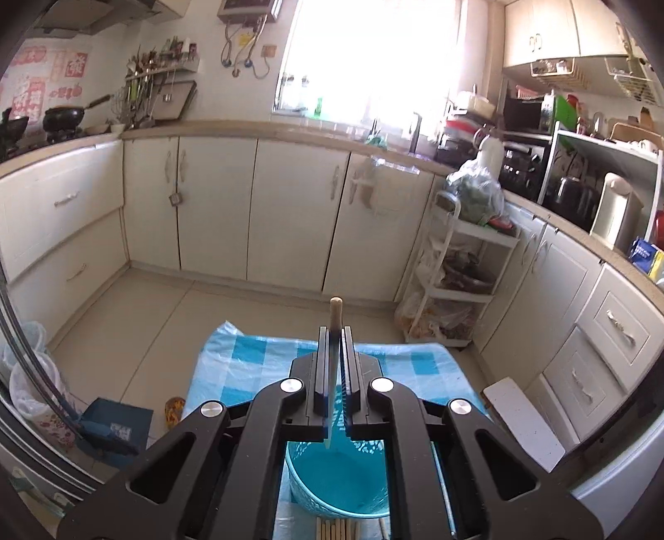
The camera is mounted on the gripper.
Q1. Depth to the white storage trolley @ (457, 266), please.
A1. 98.5 centimeters

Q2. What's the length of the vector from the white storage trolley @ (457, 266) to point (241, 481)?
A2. 109.9 centimeters

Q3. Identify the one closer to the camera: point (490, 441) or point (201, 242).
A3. point (490, 441)

